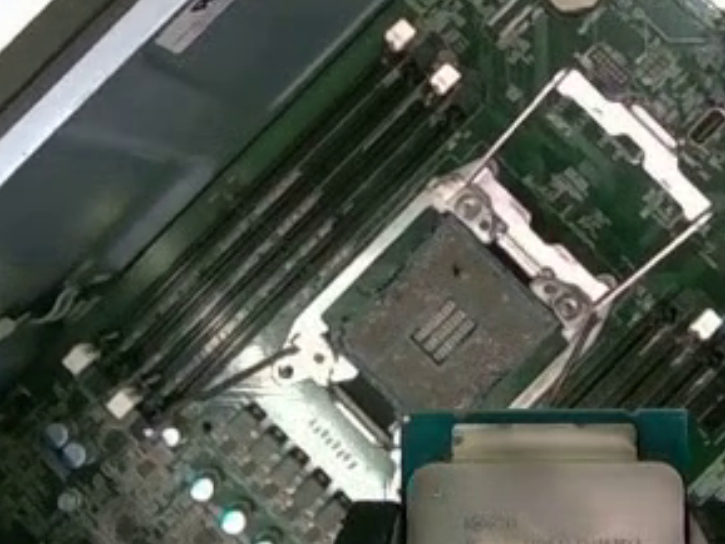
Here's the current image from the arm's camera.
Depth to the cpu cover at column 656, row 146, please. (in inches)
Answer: Approximately 12.7 in.
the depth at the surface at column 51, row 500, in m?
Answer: About 0.357 m from the camera.
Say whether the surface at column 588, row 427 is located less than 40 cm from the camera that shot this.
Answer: Yes.
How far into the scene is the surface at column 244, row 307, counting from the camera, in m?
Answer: The depth is 0.344 m.
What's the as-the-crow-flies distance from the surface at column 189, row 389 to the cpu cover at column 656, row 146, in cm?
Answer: Close to 17.6 cm.
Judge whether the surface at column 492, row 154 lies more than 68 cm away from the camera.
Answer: No.
